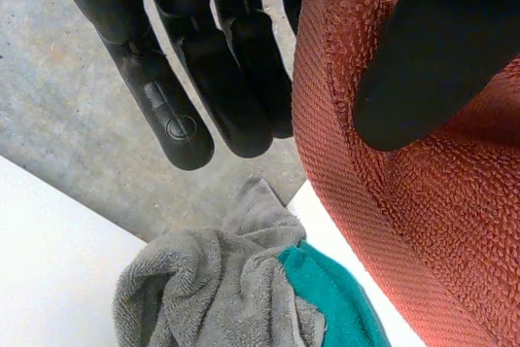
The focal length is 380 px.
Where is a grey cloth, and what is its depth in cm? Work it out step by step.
Pixel: (209, 314)
Edges: (115, 318), (286, 278)
Size in pixels = √((286 - 115)² + (318 - 278)²) = 176 px
Physical size ≈ 16.3 cm
Depth = focal length · physical size / size in pixels = 380 · 16.3 / 176 = 35.2 cm
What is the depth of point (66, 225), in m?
0.521
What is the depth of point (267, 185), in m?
0.618
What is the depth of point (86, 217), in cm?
56.3
